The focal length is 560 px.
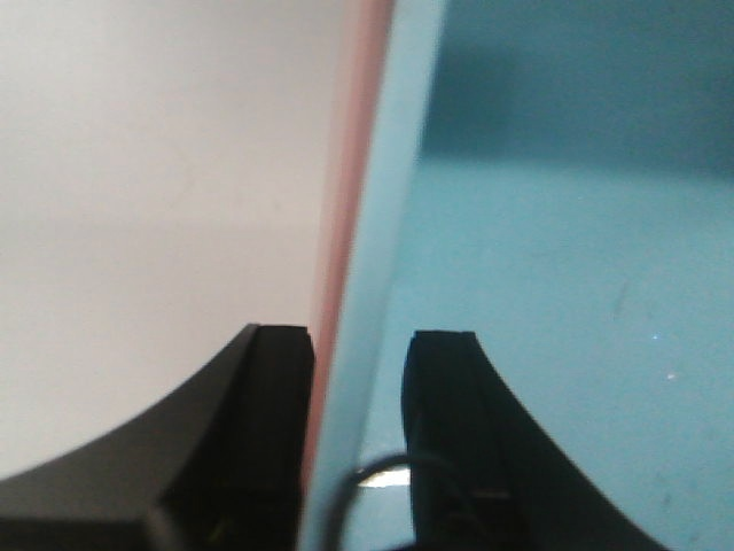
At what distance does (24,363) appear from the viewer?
0.955 feet

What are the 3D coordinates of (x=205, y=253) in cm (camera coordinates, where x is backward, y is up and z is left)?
(-29.9, -0.1, 7.8)

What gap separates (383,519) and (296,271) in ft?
0.429

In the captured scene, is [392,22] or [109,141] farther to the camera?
[109,141]

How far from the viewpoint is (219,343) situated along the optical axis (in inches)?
12.00

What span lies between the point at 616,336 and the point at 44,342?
0.881ft

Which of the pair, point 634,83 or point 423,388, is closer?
point 423,388

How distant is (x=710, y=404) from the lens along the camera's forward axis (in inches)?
8.24

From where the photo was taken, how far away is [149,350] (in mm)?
299

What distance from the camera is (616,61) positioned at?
0.204 m

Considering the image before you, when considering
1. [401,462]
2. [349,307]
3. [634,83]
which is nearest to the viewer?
[349,307]

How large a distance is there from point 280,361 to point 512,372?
0.469ft

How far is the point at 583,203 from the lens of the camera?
0.210m

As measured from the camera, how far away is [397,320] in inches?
8.99

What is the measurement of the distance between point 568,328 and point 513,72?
9.8cm

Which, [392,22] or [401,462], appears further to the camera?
[401,462]

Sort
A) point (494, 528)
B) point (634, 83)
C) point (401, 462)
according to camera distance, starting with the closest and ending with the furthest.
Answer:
point (494, 528) → point (634, 83) → point (401, 462)

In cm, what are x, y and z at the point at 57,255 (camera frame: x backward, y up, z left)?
(-29.1, -0.3, 15.1)

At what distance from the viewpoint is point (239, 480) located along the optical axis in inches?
2.91

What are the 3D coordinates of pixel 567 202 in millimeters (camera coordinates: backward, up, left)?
(-210, 18, -79)

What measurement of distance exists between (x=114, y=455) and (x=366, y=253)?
4.4 cm

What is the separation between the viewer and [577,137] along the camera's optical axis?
8.14 inches

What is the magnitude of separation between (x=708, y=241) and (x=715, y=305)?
2.4cm
